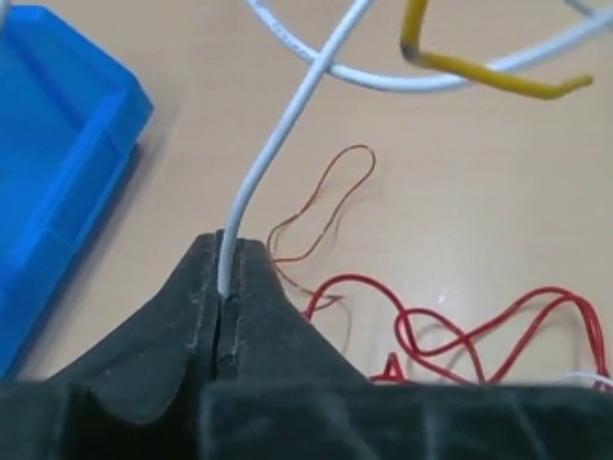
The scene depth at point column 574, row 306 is 35.7 centimetres.
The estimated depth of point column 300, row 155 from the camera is 44.5 centimetres.
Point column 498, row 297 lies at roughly 36.8 centimetres from the camera.
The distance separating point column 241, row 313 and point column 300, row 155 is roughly 34.8 centimetres.
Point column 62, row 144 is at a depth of 49.8 centimetres.
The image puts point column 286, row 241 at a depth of 41.5 centimetres.
